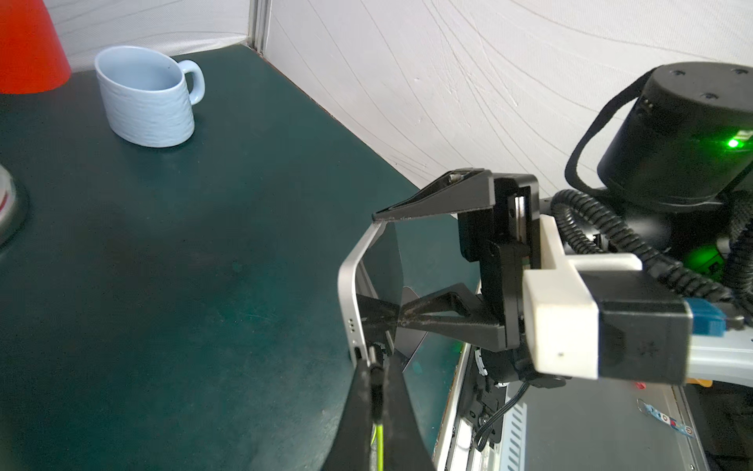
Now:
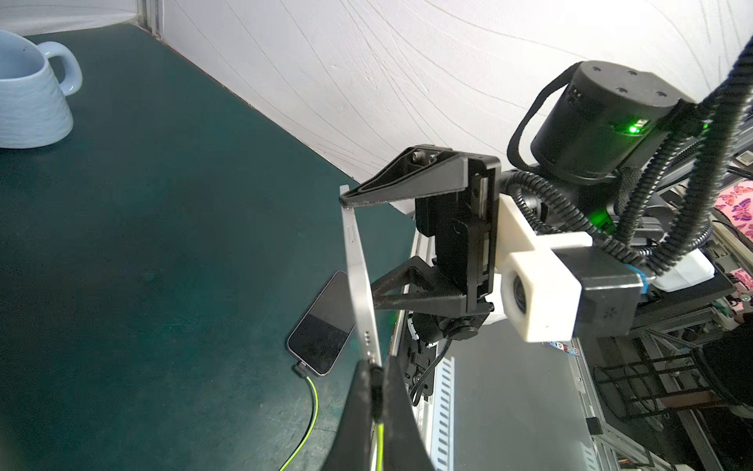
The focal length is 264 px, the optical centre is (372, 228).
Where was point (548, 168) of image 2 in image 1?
moved
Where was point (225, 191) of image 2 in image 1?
[305, 195]
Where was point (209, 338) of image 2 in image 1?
[282, 334]
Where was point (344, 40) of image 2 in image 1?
[431, 53]
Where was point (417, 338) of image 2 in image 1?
[485, 374]
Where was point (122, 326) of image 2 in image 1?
[213, 310]
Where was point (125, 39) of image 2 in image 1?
[237, 58]
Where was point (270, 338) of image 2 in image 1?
[335, 344]
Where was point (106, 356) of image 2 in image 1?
[199, 336]
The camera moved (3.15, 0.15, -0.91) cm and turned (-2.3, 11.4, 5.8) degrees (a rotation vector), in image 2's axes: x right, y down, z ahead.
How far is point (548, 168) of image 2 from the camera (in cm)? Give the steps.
Same point in image 1: it moved, so can't triangulate
Depth ≈ 21.7 cm
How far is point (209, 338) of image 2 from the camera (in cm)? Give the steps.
Same point in image 1: (282, 334)
Lens distortion: small
Corrected for the turn = (282, 334) rotated by (2.3, -11.4, -5.8) degrees = (232, 343)
Disparity in x = 232 − 209 = 23 px
Pixels from centre = 232 − 372 = -140 px
Depth = (focal length × move right − pixels from centre × move ahead) / disparity = (264 × 3.15 − (-140) × (-0.91)) / 23 = (831.6 − 127.4) / 23 = 704.2 / 23 = 30.6 cm
